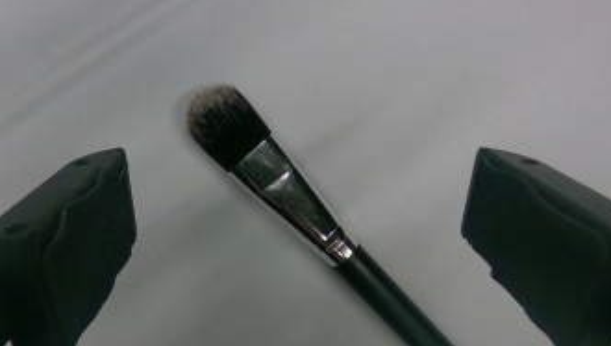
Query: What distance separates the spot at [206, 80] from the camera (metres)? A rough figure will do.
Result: 0.13
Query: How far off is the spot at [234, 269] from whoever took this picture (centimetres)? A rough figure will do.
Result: 13
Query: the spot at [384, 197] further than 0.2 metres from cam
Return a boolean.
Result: false
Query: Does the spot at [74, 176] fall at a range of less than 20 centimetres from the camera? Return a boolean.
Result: true
